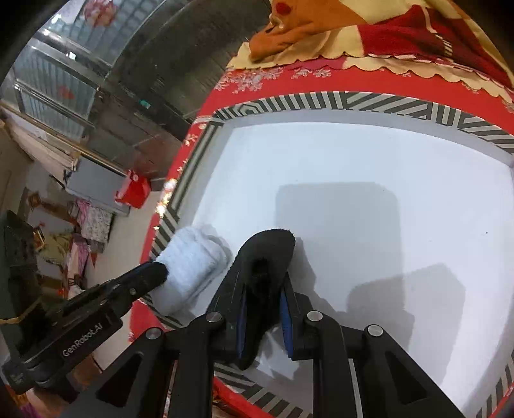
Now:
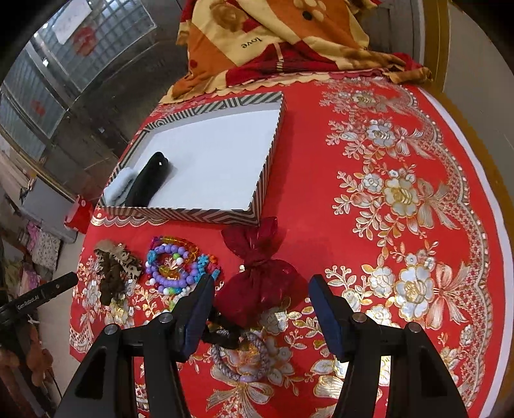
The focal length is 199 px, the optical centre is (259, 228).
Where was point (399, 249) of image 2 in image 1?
out of view
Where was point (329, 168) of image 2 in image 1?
out of view
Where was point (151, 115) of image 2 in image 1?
[216, 89]
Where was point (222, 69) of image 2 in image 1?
[343, 23]
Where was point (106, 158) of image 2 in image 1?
[156, 135]
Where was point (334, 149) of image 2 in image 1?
out of view
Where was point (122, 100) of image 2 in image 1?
[168, 68]
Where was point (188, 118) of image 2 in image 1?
[322, 110]
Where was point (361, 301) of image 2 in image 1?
out of view
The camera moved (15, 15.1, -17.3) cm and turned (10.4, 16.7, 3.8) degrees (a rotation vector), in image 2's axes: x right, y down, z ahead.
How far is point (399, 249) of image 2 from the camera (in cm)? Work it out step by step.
Match in image 1: out of view, so can't triangulate
Depth ≈ 16.3 cm
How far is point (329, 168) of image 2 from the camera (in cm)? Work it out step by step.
Match in image 1: out of view, so can't triangulate
Depth ≈ 22.5 cm
